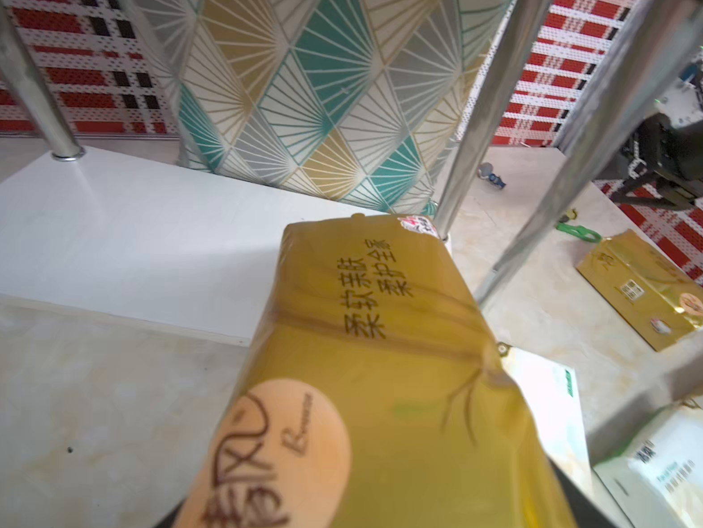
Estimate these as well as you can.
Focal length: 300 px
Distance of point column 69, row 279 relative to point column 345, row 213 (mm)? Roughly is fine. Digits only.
273

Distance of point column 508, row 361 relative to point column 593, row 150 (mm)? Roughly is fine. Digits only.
239

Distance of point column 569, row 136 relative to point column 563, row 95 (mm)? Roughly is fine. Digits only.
113

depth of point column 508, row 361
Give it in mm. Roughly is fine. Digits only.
302

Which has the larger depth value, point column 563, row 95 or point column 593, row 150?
point column 563, row 95

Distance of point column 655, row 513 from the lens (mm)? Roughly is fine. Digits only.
245

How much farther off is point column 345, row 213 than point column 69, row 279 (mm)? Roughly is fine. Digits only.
97

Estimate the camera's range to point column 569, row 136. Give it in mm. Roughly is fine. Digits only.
754

